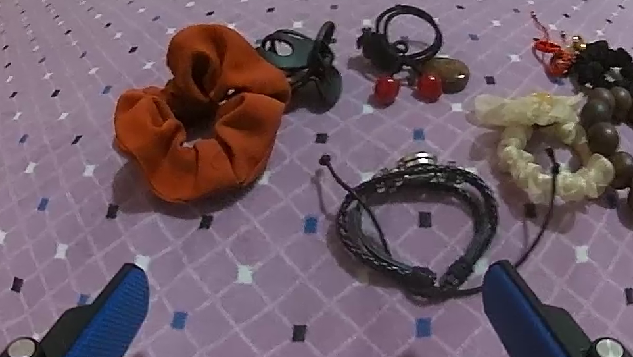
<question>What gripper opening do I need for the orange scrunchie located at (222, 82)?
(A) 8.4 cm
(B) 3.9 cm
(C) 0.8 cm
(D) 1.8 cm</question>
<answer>A</answer>
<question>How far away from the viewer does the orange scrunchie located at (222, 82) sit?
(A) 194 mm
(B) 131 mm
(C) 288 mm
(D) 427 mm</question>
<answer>A</answer>
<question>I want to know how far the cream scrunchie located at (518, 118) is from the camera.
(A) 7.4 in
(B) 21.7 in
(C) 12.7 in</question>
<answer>A</answer>
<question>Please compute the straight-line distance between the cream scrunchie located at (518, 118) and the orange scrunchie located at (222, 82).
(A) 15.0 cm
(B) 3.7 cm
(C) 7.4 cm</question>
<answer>A</answer>
